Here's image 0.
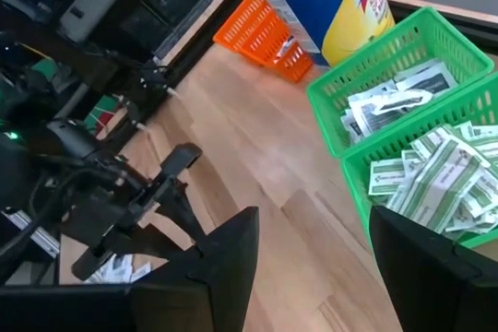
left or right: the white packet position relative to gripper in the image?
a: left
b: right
b
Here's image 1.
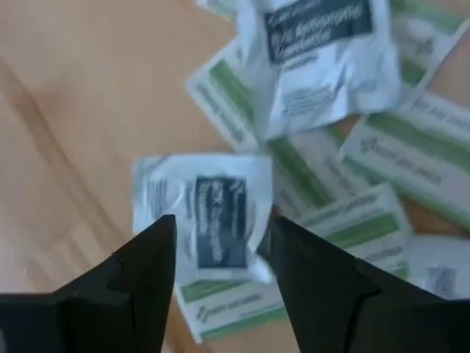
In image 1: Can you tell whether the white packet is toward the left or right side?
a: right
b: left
a
